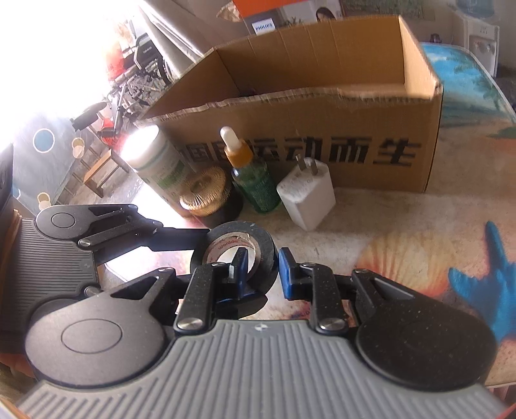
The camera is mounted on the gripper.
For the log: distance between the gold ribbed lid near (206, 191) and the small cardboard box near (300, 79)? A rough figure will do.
approximately 26 centimeters
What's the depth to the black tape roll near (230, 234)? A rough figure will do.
approximately 17 centimeters
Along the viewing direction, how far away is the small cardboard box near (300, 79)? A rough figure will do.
approximately 37 centimeters
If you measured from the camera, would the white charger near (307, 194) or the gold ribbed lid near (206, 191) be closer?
the white charger
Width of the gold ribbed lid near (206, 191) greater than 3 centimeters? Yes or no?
yes
